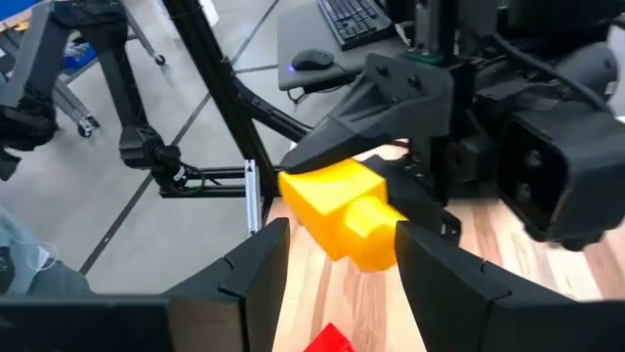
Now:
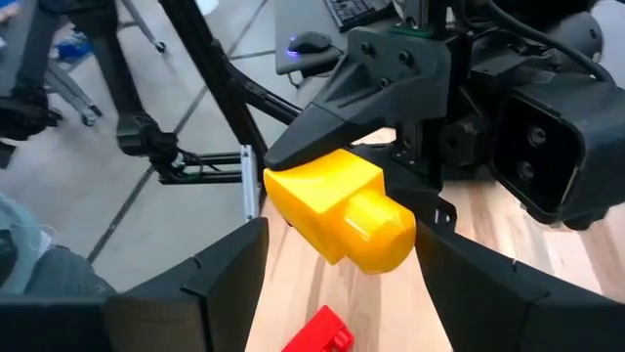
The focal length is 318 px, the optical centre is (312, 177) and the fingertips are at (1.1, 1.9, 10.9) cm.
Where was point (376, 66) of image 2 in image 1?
[388, 87]
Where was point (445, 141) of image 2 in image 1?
[452, 158]
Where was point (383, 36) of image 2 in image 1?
[395, 60]
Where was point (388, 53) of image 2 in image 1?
[399, 75]
